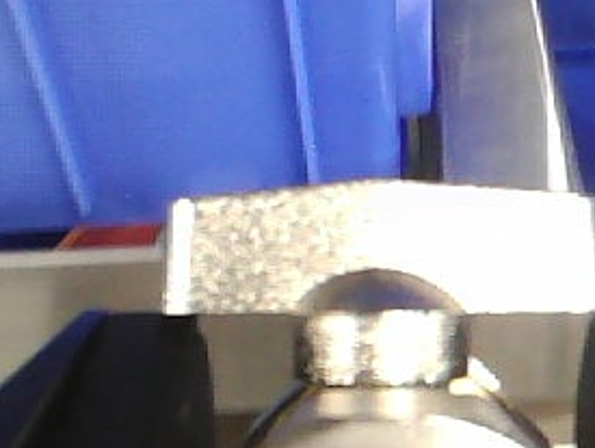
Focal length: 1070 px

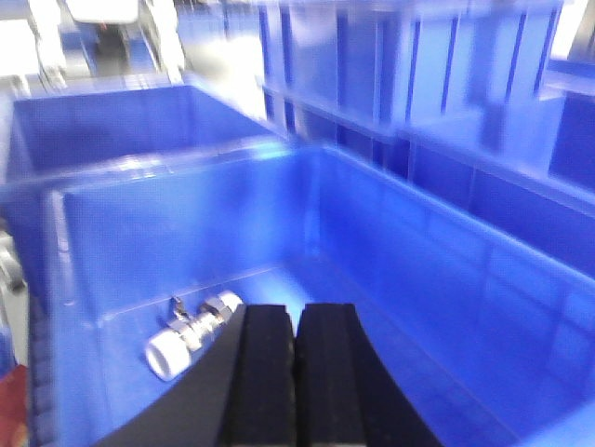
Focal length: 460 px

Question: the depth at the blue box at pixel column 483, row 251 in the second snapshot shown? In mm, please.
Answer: Around 369 mm

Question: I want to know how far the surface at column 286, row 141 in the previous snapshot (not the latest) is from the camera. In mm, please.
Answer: Around 300 mm

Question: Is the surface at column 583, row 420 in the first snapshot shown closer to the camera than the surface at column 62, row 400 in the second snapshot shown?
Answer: Yes

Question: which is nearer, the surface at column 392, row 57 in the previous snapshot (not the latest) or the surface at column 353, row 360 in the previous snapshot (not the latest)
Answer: The surface at column 353, row 360 in the previous snapshot (not the latest)

